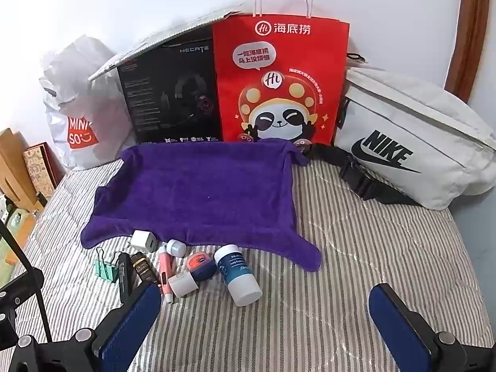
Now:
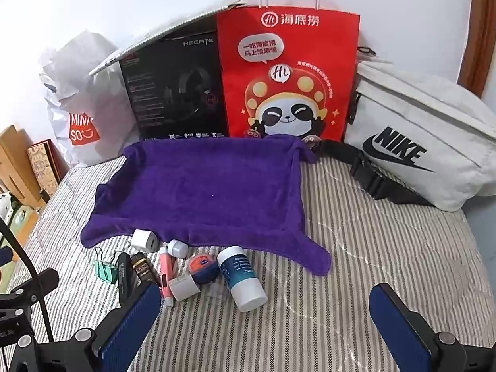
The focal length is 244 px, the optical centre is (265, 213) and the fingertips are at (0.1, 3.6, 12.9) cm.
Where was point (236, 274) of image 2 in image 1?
[233, 271]
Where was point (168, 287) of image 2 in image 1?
[167, 284]
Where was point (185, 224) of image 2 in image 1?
[183, 224]
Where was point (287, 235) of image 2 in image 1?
[280, 234]
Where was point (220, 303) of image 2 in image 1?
[218, 298]
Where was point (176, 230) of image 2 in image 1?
[174, 230]
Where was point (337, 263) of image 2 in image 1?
[328, 260]
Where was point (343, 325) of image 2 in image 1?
[334, 318]
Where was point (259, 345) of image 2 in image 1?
[255, 337]
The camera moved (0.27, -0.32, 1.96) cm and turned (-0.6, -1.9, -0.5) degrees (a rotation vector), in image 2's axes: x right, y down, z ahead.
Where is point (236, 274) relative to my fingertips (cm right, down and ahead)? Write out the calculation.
In image 1: (233, 271)
Lens distortion: small
Without the rotation = (233, 271) rotated by (0.6, 1.9, 0.5) degrees = (241, 268)
Parallax in y = 268 - 274 = -6 px, too small to triangulate
Depth ≈ 27.1 cm
Right of the camera = (x - centre x) * depth / focal length = (236 - 265) * 27.1 / 244 = -3.2 cm
Down from the camera = (y - centre y) * depth / focal length = (274 - 213) * 27.1 / 244 = 6.8 cm
From the fingertips = (right, down, depth) - fingertips = (-3.2, 6.8, 27.1) - (0.1, 3.6, 12.9) = (-3.3, 3.2, 14.2) cm
Would closing now pinch that exact spot? no
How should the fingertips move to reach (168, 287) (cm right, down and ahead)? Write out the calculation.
In image 1: (167, 284)
Lens distortion: too large to triangulate
Depth ≈ 27.9 cm
Right of the camera ≈ -12.2 cm
Down from the camera ≈ 9.3 cm
From the fingertips = (right, down, depth) - fingertips = (-12.2, 9.3, 27.9) - (0.1, 3.6, 12.9) = (-12.3, 5.7, 15.0) cm
Would closing now pinch that exact spot? no
